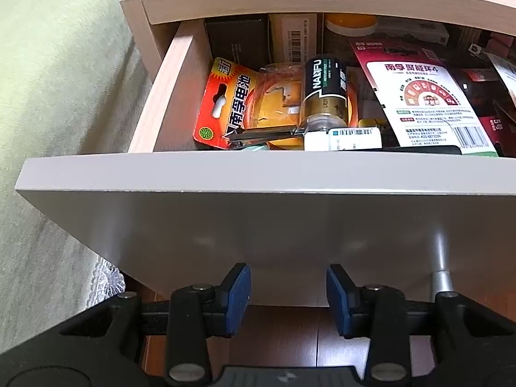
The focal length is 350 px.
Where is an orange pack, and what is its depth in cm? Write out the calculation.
Position in the image: (230, 84)
Opposite edges: (202, 97), (245, 111)
Size in the image = sqrt((245 - 202)^2 + (111 - 97)^2) = 45 px
Physical size ≈ 2.9 cm
Depth = focal length * physical size / size in the image = 350 * 2.9 / 45 = 22.6 cm
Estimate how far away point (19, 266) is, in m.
0.24
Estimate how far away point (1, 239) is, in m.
0.22
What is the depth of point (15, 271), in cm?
23.1
